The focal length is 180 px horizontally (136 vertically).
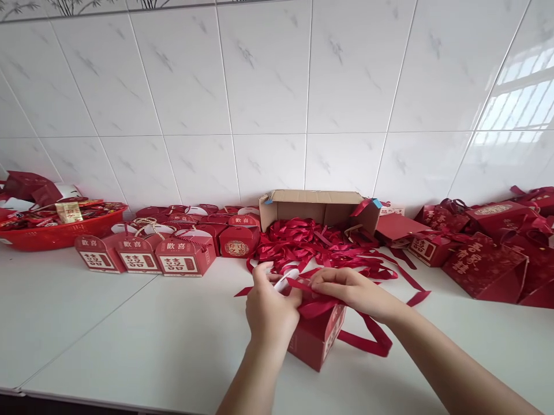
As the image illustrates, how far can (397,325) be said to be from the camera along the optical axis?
0.199 metres

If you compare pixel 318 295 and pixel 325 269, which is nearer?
pixel 318 295

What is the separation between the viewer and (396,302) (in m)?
0.206

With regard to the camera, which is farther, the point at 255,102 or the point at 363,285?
the point at 255,102

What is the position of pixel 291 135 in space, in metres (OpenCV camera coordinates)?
(0.049, -0.318, 0.610)

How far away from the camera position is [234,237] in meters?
0.506

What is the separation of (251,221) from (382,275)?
0.393 m

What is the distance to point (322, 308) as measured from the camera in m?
0.219

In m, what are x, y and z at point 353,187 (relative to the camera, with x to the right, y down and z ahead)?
(0.281, -0.096, 0.661)

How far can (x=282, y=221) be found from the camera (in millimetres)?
680

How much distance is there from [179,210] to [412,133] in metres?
0.876

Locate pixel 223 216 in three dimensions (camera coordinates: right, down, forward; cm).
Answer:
(-17.8, 4.1, 61.8)

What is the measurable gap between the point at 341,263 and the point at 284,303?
0.964ft

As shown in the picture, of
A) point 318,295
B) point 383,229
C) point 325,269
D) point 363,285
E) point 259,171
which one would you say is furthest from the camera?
point 259,171

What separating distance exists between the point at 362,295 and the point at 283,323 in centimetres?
10.3

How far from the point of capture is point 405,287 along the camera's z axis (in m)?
0.395

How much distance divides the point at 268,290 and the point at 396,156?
65.7 centimetres

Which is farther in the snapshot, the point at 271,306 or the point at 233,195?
the point at 233,195

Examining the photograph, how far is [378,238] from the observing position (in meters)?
0.590

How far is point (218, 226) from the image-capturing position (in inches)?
23.41

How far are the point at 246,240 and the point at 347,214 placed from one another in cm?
41.8

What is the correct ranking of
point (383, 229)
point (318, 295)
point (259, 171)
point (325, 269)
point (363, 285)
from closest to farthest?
point (363, 285) → point (318, 295) → point (325, 269) → point (383, 229) → point (259, 171)

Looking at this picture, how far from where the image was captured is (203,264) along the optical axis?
0.466 m
